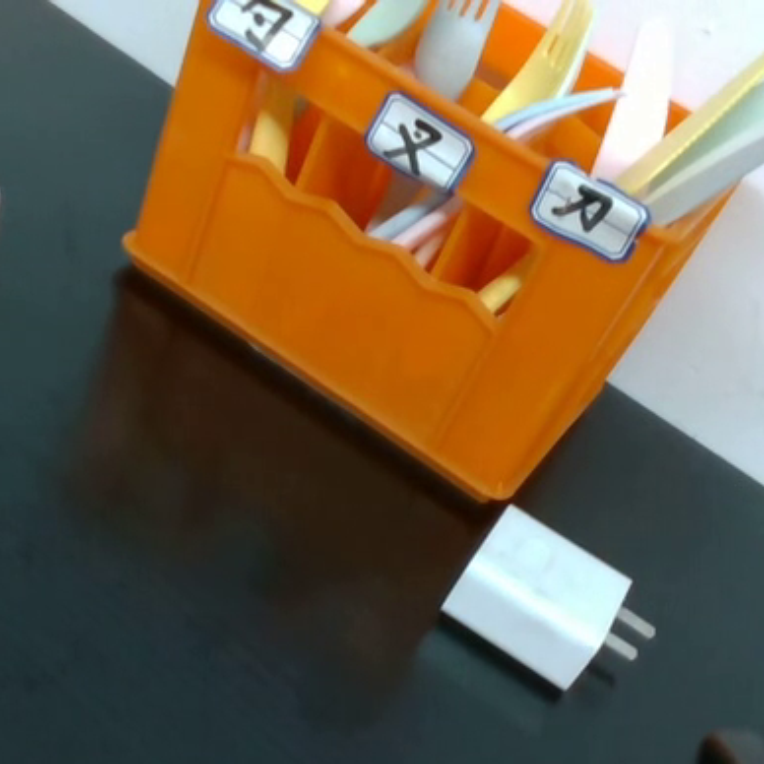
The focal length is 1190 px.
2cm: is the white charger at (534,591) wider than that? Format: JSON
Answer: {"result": true}
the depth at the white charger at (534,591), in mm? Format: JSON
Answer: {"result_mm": 403}
